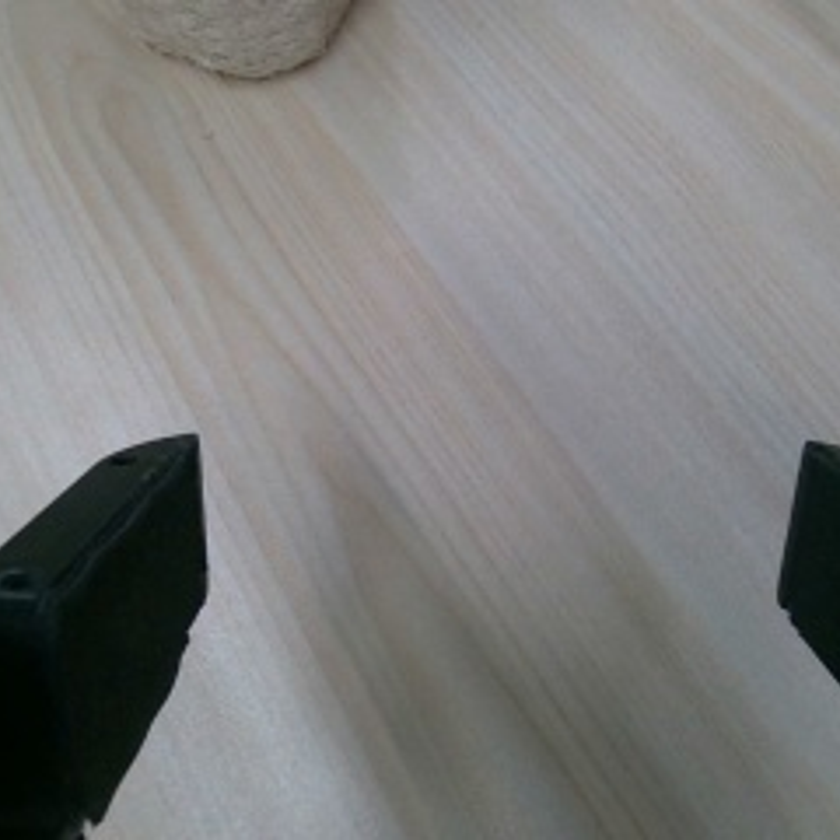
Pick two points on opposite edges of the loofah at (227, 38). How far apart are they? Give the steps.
Physical size ≈ 4.6 cm
Endpoints: (134, 38), (330, 38)
Size in the image = 330 - 134 = 196 px
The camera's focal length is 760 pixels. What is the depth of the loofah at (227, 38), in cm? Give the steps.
Depth = focal length * physical size / size in the image = 760 * 4.6 / 196 = 17.8 cm
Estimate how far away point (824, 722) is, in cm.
12.7
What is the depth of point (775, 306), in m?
0.147
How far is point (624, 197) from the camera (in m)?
0.156
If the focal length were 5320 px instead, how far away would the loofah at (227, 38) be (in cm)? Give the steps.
Depth = focal length * physical size / size in the image = 5320 * 4.6 / 196 = 124.9 cm
